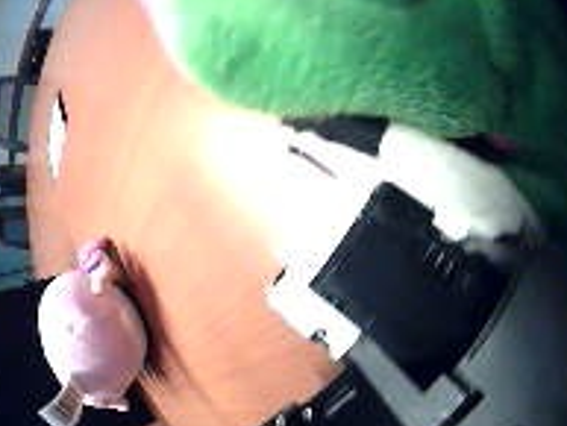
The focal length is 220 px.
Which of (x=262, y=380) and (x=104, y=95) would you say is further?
(x=104, y=95)

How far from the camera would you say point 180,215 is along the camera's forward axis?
0.124 meters

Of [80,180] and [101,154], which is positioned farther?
[80,180]

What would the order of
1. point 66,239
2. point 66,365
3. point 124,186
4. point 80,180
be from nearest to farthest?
point 66,365 < point 124,186 < point 80,180 < point 66,239

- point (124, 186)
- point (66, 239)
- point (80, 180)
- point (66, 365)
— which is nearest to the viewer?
point (66, 365)

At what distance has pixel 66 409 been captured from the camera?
0.060 meters

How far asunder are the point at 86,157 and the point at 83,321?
19.7cm

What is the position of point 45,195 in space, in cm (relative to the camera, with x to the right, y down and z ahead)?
(-59.0, -7.1, 35.6)

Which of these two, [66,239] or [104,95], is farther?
[66,239]

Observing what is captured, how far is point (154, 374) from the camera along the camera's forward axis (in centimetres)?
16.7

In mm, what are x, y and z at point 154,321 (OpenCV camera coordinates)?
(-107, 92, 151)

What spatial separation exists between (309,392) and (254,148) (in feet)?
0.415

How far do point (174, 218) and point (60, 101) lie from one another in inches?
17.01

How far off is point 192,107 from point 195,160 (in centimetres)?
3.2

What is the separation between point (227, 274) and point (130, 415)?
0.289 meters

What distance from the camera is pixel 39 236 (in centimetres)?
49.6

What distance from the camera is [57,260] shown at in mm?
341

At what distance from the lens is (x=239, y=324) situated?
11.1 centimetres

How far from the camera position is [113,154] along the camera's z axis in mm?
159

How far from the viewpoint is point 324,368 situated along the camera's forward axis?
0.091m

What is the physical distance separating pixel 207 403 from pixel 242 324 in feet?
0.342

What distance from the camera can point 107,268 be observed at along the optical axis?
13.0 centimetres

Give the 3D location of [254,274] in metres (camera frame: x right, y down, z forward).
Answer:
(-0.014, 0.030, 0.105)
